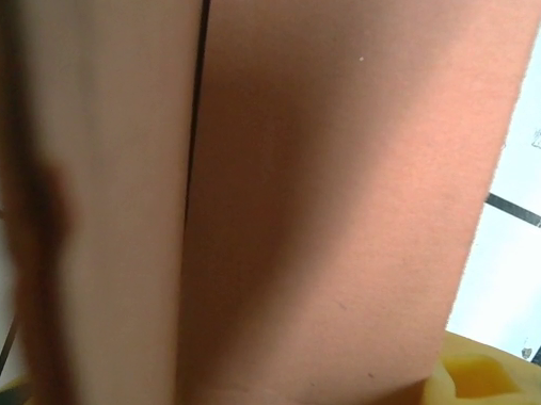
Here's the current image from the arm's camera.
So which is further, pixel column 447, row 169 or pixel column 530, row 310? Pixel column 530, row 310
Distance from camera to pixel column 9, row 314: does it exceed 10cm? Yes
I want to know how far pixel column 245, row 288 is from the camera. ~6.3cm
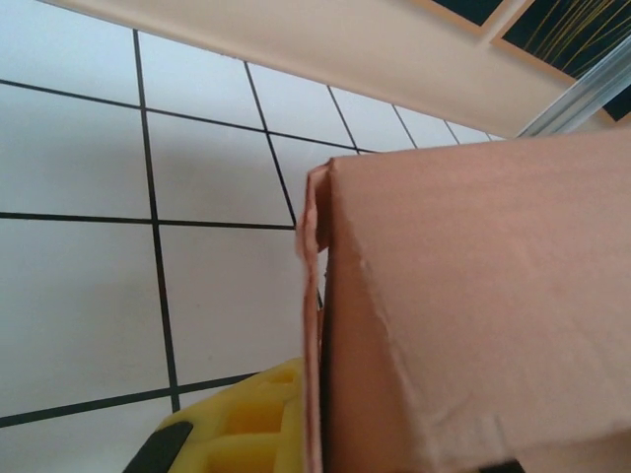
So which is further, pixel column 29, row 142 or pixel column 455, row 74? Pixel column 455, row 74
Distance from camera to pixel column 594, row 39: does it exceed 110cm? No
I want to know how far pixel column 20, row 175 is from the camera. ~21.0cm
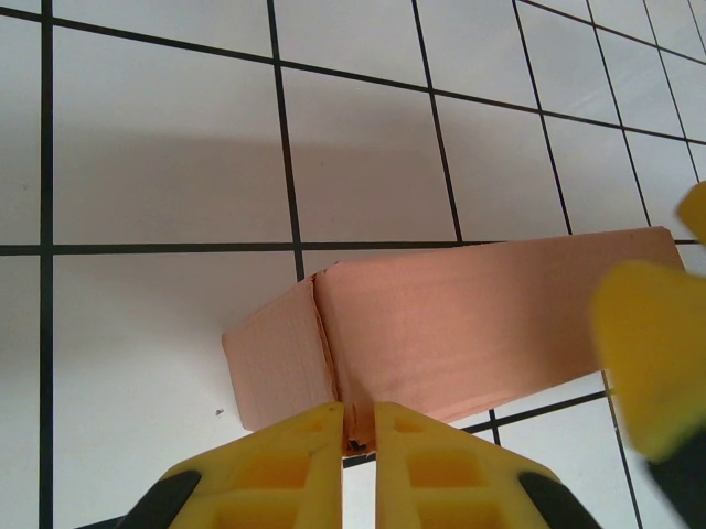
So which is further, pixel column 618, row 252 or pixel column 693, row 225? Pixel column 693, row 225
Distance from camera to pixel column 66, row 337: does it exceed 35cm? No
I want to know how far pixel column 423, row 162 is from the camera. ~25.5cm
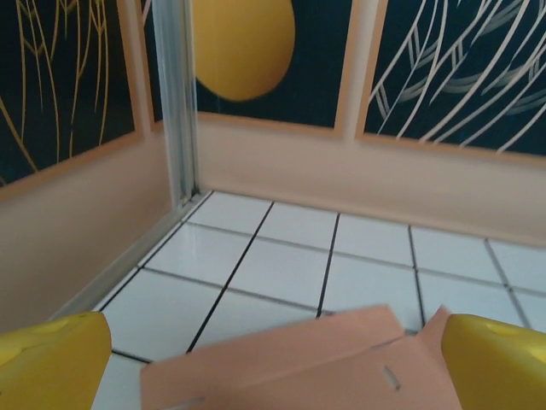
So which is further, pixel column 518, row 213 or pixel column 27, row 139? Pixel column 518, row 213
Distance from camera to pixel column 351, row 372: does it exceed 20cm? Yes
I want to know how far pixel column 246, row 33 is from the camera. ~46.0cm
